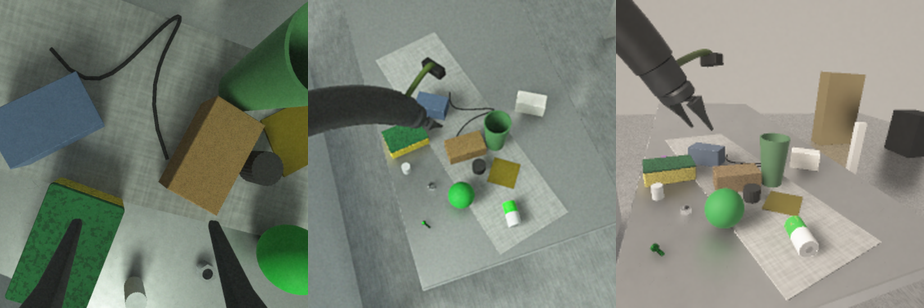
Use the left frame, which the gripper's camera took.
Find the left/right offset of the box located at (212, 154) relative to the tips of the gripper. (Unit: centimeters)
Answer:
right: 6.2 cm
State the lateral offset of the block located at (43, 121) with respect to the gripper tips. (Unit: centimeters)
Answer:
left: 8.5 cm
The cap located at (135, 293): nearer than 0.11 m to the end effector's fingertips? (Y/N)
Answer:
N
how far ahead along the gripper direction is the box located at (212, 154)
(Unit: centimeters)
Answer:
approximately 9.6 cm
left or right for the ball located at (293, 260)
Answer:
right
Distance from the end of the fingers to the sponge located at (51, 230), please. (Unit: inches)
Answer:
approximately 4.6 in
